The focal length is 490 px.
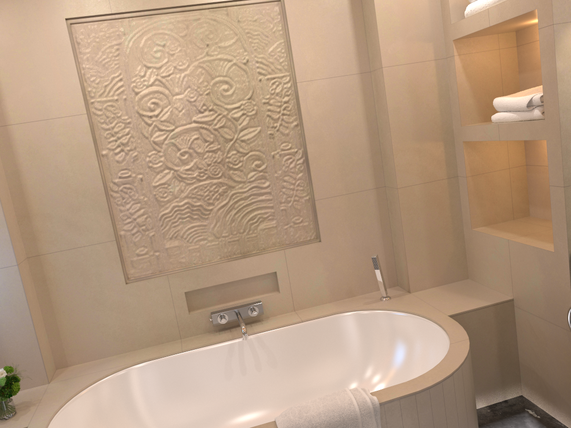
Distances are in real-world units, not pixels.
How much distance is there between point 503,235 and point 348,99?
3.53 ft

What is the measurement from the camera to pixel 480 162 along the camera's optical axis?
2682mm

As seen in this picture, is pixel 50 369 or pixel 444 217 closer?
pixel 50 369

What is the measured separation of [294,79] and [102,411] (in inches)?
74.8

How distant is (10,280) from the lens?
2.29 m

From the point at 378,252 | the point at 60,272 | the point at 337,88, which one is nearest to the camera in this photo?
the point at 60,272

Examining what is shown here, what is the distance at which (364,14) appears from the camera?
8.66ft

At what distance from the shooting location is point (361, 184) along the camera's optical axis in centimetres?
278

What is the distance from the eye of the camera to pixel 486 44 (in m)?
2.60

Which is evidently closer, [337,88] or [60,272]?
[60,272]

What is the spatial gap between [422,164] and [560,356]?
1134mm

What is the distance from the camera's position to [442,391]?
1.87 meters

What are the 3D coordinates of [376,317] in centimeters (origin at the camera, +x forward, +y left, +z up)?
(264, -49, -55)

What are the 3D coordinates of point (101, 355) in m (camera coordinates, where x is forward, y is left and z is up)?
(2.57, 0.96, -0.74)

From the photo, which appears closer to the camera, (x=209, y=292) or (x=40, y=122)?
(x=40, y=122)

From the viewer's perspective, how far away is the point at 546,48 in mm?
1960

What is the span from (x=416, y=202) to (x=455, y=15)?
3.23ft

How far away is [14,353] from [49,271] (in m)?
0.41

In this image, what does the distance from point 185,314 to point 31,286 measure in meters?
0.77

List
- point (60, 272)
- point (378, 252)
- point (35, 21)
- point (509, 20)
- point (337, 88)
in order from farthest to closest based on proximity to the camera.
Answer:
point (378, 252), point (337, 88), point (60, 272), point (35, 21), point (509, 20)

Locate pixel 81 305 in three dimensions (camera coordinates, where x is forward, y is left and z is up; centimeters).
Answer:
(252, 104, -46)

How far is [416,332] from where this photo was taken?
249cm

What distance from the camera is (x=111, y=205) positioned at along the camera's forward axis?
8.21ft
